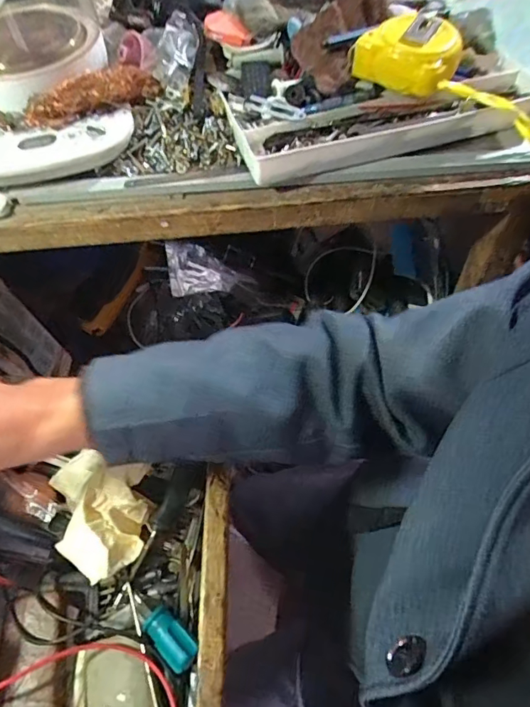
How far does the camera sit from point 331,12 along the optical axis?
1.392 feet

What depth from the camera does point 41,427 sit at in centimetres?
30.3

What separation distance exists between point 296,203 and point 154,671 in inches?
16.12

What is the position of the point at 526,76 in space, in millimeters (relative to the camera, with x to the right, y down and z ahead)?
(793, -840, 1455)

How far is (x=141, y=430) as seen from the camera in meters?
0.32

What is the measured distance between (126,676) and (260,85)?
0.52 metres

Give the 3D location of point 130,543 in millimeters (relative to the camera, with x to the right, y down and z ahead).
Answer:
(-125, 176, 454)

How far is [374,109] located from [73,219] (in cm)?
28.4

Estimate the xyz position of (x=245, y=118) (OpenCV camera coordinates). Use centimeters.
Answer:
(-1.8, -20.7, 42.4)

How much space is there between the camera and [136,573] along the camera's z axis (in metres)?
0.46

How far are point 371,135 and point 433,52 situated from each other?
3.42 inches

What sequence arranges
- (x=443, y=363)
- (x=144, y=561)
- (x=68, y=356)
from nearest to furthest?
1. (x=443, y=363)
2. (x=144, y=561)
3. (x=68, y=356)

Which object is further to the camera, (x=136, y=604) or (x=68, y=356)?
(x=68, y=356)

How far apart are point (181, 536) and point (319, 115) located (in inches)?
16.37

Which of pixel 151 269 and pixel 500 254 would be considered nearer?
pixel 500 254

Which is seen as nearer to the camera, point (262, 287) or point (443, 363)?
point (443, 363)

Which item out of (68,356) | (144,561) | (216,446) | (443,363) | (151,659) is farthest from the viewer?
(68,356)

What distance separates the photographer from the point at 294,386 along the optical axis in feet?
1.13

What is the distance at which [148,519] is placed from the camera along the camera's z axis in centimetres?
46.9

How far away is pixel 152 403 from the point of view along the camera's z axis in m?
0.32

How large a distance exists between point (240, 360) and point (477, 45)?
38.8 cm

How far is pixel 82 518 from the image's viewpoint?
45.4 cm

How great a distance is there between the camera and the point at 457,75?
436mm
